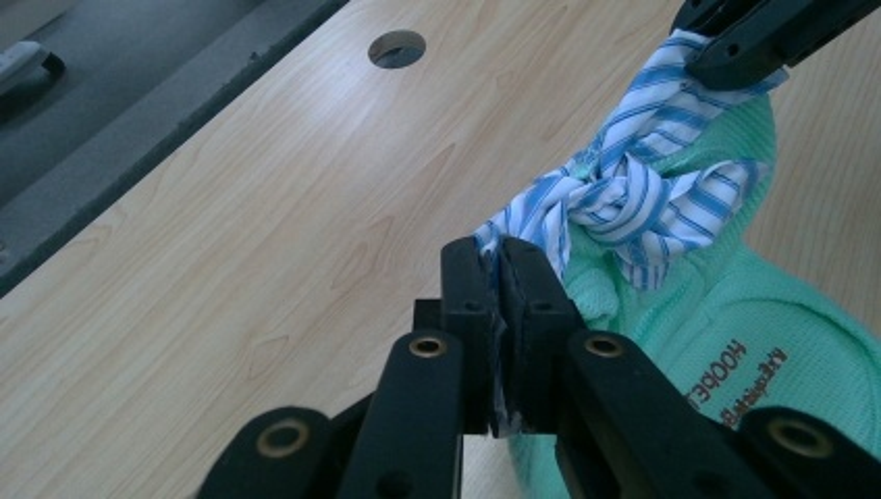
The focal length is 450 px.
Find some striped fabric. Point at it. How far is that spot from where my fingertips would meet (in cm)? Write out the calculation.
Where the fingertips would meet: pixel (479, 279), depth ≈ 11.4 cm
Striped fabric: pixel (653, 217), depth ≈ 10.6 cm
Forward = object depth - fingertip depth = 10.6 - 11.4 = -0.8 cm
Right of the fingertips ≈ 4.1 cm
Down from the fingertips ≈ -1.5 cm
Straight-line distance = √(forward² + right² + down²) = √((-0.8)² + 4.1² + (-1.5)²) = 4.4 cm
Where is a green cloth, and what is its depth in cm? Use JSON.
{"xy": [746, 337], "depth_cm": 22.0}
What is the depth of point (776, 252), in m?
0.257
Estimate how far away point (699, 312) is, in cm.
22.5
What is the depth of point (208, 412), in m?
0.249
